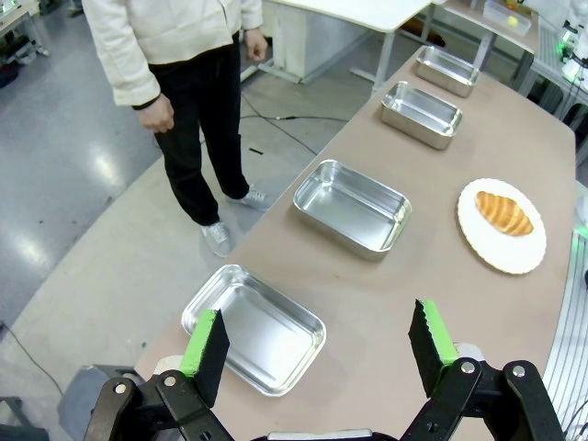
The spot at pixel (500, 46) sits 2.64 m from the camera.
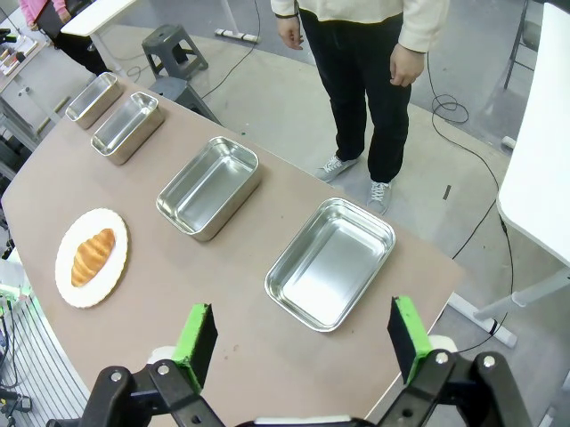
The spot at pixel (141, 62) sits 2.49 m from the camera.
